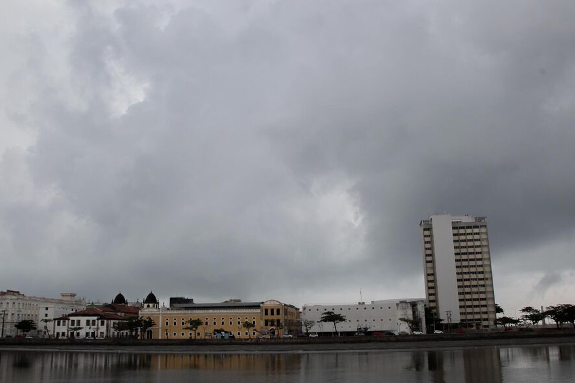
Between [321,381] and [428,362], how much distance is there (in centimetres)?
2135

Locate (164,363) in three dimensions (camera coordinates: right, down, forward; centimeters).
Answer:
(-1596, 2242, 6851)

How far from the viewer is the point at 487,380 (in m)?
41.9

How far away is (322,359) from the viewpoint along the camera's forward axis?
72264mm

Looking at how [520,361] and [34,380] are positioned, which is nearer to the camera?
[34,380]

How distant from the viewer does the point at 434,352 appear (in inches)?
3123

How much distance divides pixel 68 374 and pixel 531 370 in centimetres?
4501

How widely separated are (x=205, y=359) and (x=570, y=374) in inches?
1979

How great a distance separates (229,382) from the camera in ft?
145

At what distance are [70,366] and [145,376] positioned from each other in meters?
19.6

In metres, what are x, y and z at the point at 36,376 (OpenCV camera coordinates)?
(-24.50, 18.17, 51.42)

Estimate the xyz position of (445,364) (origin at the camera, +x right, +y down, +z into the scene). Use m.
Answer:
(16.89, 18.60, 57.09)

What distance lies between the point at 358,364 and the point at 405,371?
11448 mm

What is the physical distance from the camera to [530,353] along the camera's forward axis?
7259 centimetres

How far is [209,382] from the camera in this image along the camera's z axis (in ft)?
147

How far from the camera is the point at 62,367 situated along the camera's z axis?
62.8m

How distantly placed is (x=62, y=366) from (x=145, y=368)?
11255 mm

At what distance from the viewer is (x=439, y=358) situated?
6626 centimetres

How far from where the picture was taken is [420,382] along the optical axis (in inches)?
1638
